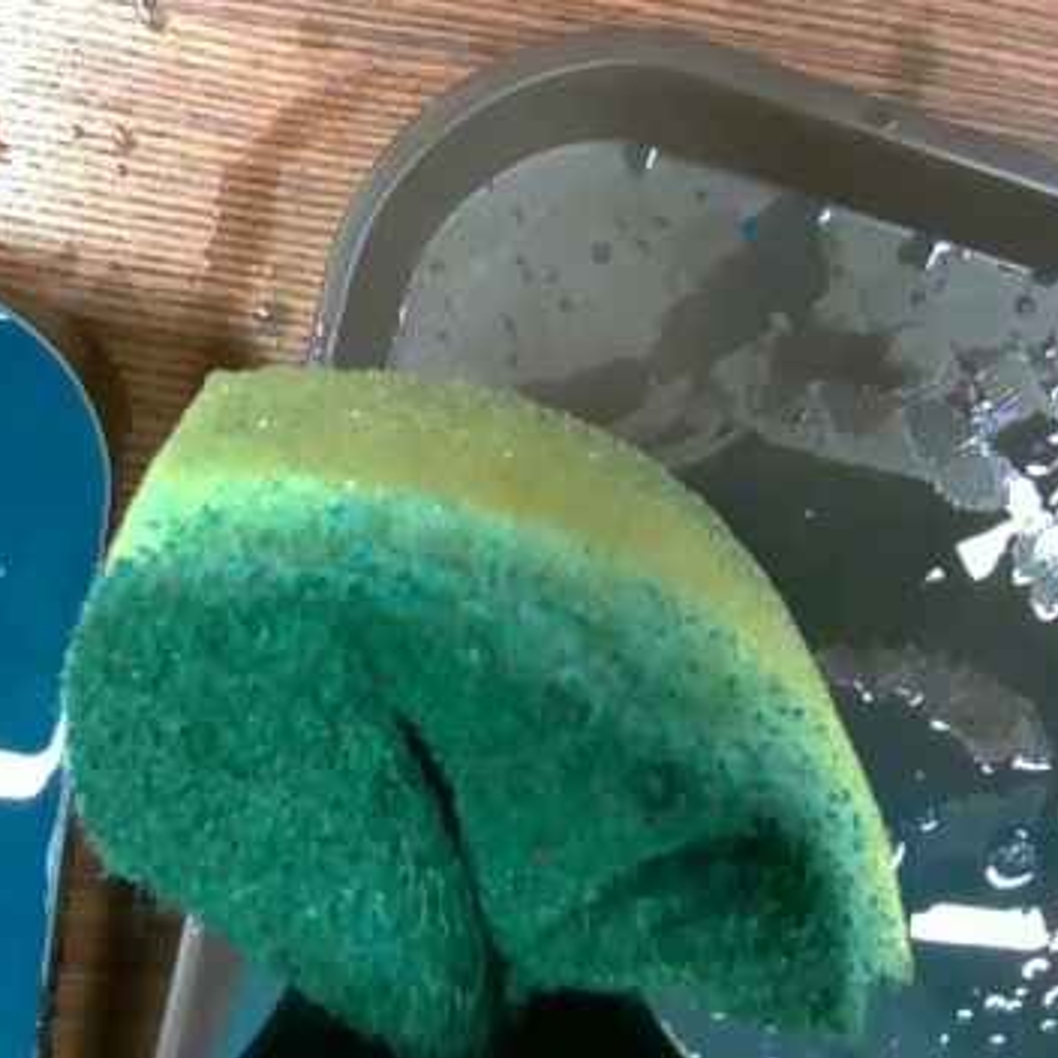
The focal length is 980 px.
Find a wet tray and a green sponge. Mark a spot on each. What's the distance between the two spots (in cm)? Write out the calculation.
Wet tray: pixel (1032, 404), depth ~ 17.9 cm
Green sponge: pixel (458, 746), depth ~ 6.7 cm
Gap across the image ~ 11.2 cm
Depth gap = 17.9 - 6.7 = 11.2 cm
Straight-line distance = sqrt(gap across the image**2 + depth gap**2) = sqrt(11.2**2 + 11.2**2) = 15.8 cm
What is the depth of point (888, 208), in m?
0.16
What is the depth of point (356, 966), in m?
0.07
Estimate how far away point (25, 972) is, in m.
0.20
